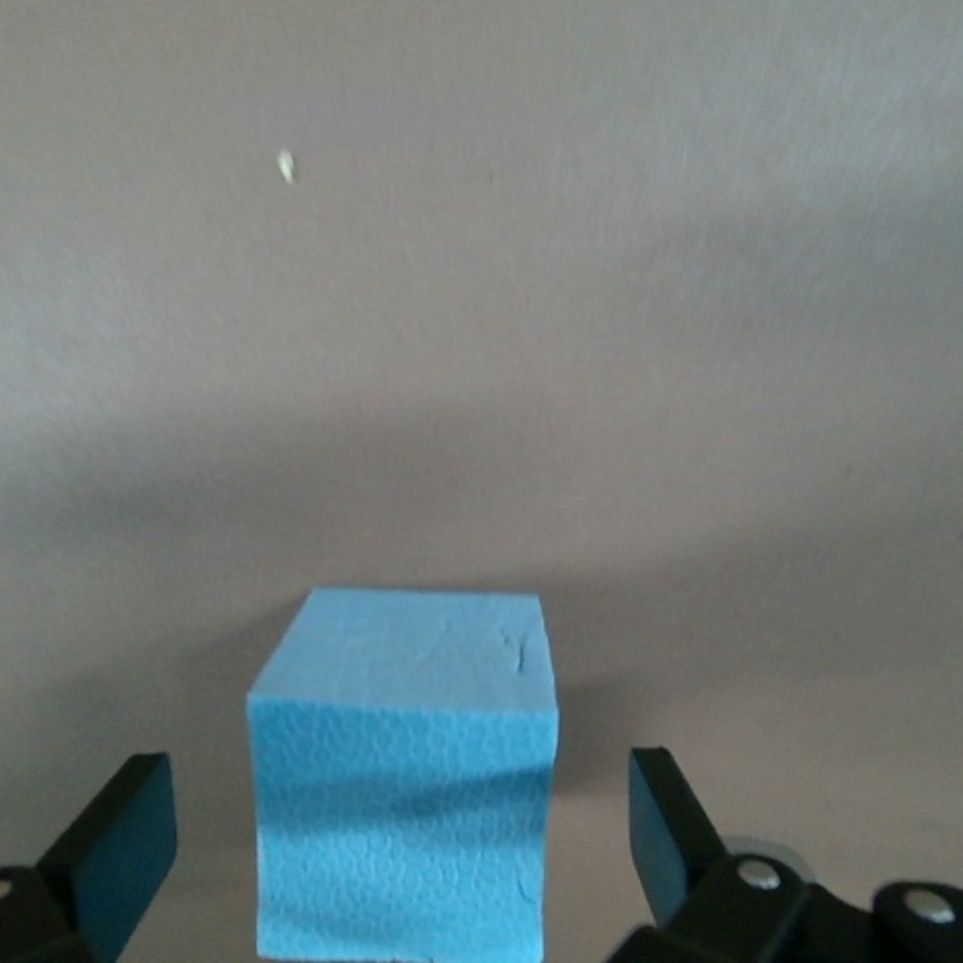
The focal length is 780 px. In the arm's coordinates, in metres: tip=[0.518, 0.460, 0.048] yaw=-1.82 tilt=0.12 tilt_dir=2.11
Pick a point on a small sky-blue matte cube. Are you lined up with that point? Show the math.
Small sky-blue matte cube: at (404, 793)
Where the gripper would land: (403, 767)
Gap right in the picture ≈ 0.002 m
Gap up in the picture ≈ 0.007 m (measured parallel to the ground, though from here the point appears below the landing spot)
Picture right, in the arm's axes = (cos(yaw), sin(yaw)) = (cos(-1.82), sin(-1.82)) = (-0.247, -0.969)
Picture up, in the arm's axes = (-sin(yaw), cos(yaw)) = (0.969, -0.247)
Move = gap right × picture right + gap up × picture up = 0.002 × (-0.247, -0.969) + 0.007 × (0.969, -0.247) = (0.006, -0.004) m
Target = tip + move = (0.518, 0.460) + (0.006, -0.004) = (0.524, 0.456) m
Distance to move = √(0.006² + (-0.004)²) = 0.007 m
Lined up (within 0.02 m)? 0.007 < 0.02, so yes
